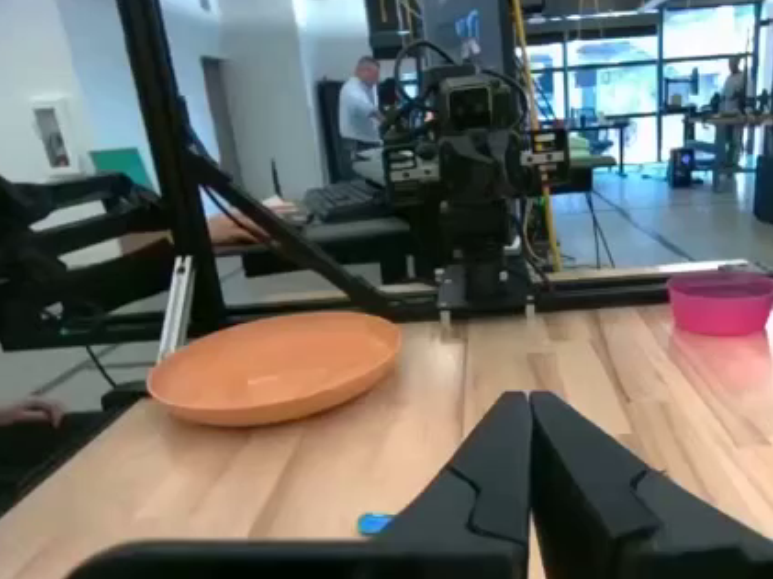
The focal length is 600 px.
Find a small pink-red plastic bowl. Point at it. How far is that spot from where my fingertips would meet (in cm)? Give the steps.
Where the fingertips would meet: pixel (536, 417), depth ≈ 10.9 cm
Small pink-red plastic bowl: pixel (722, 300), depth ≈ 63.5 cm
Ahead = object depth - fingertip depth = 63.5 - 10.9 = 52.6 cm
Right of the fingertips ≈ 25.0 cm
Down from the fingertips ≈ -3.4 cm
Total distance = √(ahead² + right² + down²) = √(52.6² + 25.0² + (-3.4)²) = 58.3 cm
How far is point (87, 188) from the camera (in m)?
0.739
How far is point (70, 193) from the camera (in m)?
0.734
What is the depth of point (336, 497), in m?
0.417
